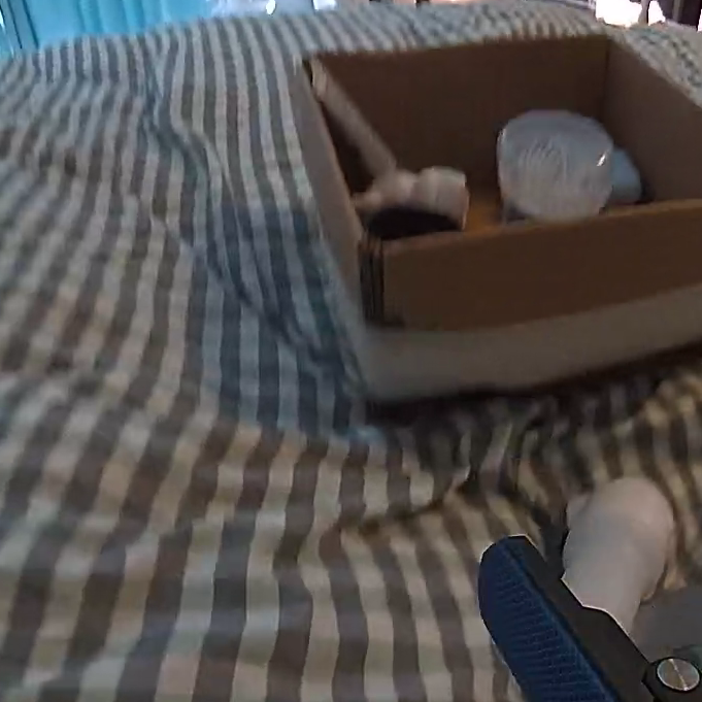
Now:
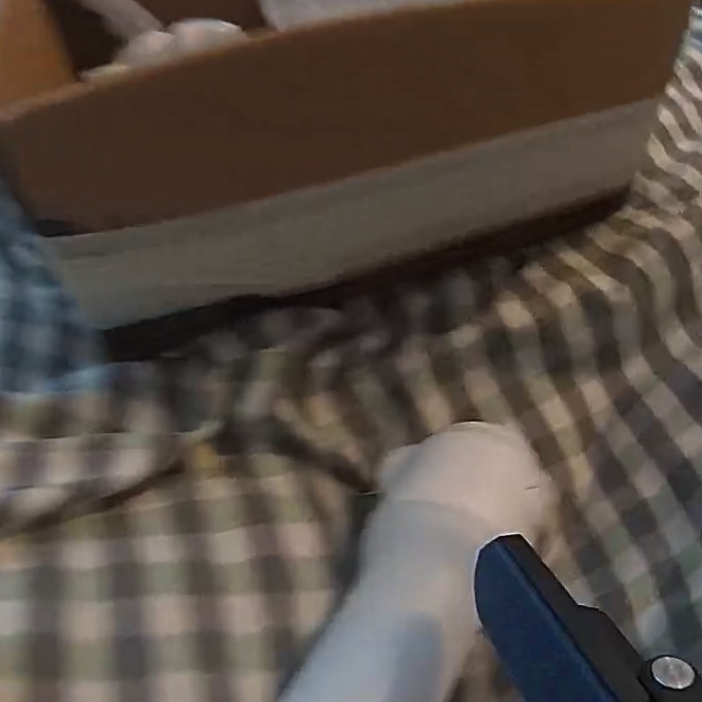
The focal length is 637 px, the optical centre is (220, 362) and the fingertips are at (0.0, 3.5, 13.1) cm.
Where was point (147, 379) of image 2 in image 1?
[408, 439]
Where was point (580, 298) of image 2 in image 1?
[697, 408]
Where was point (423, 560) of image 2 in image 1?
[600, 575]
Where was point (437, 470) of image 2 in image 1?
[605, 516]
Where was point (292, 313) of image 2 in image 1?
[506, 403]
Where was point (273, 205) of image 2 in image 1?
[525, 330]
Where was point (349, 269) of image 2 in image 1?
[553, 376]
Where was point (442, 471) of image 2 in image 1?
[608, 517]
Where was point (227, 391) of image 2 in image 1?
[471, 452]
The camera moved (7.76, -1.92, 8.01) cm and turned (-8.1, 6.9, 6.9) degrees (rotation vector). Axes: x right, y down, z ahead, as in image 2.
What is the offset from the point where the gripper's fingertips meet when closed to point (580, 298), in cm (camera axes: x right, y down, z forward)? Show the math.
Same point in image 1: (697, 408)
Lens distortion: too large to triangulate
Estimated depth ≈ 18.8 cm
Right of the camera ≈ 12.1 cm
Down from the camera ≈ -2.2 cm
From the fingertips = (right, down, depth) − fingertips = (12.1, -2.2, 18.8) − (0.0, 3.5, 13.1) = (12.1, -5.7, 5.7) cm
Between the fingers? no
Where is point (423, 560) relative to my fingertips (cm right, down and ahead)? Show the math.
Same point in image 1: (600, 575)
Lens distortion: too large to triangulate
Estimated depth ≈ 13.5 cm
Right of the camera ≈ 4.6 cm
Down from the camera ≈ 4.5 cm
From the fingertips = (right, down, depth) − fingertips = (4.6, 4.5, 13.5) − (0.0, 3.5, 13.1) = (4.6, 1.0, 0.4) cm
Between the fingers? maybe
